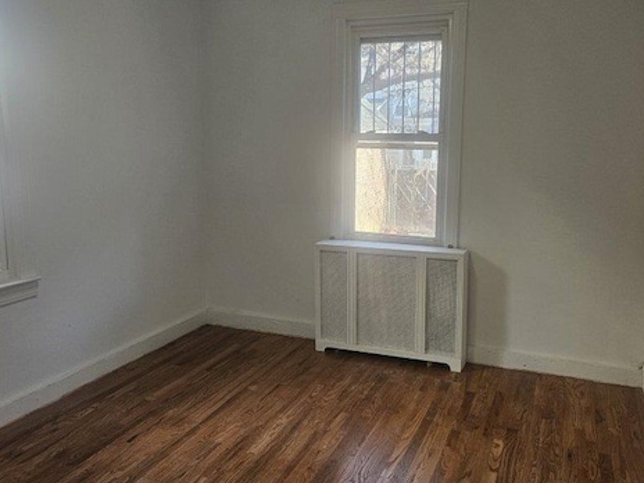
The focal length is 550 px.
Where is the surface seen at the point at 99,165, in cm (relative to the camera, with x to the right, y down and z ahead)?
(-130, -45, 332)

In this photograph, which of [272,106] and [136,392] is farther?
[272,106]

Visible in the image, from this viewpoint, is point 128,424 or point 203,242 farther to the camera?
point 203,242

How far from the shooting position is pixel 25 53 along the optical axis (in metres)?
2.82

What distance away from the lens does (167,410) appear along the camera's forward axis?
3.07 m

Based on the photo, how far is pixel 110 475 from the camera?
250 centimetres

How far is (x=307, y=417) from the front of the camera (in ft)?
9.74

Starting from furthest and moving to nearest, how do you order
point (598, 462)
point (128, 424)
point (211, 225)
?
point (211, 225)
point (128, 424)
point (598, 462)

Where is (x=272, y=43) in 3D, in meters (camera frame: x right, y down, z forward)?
(-0.34, -1.37, 3.79)

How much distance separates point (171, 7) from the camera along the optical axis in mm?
3716

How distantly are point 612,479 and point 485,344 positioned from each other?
1262mm

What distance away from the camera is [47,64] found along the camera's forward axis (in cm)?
294

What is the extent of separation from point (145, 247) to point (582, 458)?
281cm

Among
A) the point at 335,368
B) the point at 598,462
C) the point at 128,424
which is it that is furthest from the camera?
the point at 335,368

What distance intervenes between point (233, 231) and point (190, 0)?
65.6 inches

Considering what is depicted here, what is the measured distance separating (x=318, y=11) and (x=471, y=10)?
1.02 meters

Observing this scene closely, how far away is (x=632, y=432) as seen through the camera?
271cm

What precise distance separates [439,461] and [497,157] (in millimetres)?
1777

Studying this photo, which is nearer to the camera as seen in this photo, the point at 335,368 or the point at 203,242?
the point at 335,368

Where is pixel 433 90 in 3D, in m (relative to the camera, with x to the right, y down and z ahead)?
(0.71, -0.96, 3.45)

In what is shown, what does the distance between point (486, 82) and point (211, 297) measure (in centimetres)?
256

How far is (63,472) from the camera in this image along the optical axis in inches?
99.4

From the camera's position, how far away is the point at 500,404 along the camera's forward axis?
9.96ft
